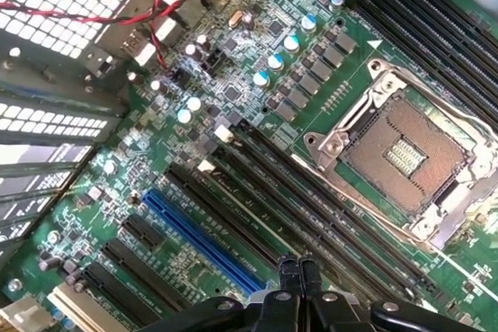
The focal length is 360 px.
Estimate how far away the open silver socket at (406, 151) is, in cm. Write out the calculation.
Actual size ≈ 8.9 cm
Opposite edges: (353, 105), (473, 211)
Apparent size = √((473 − 353)² + (211 − 105)²) = 160 px
Distance = focal length × actual size / apparent size = 360 × 8.9 / 160 = 20.0 cm
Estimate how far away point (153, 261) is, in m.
0.22
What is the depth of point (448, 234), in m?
0.19
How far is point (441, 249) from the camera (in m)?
0.19
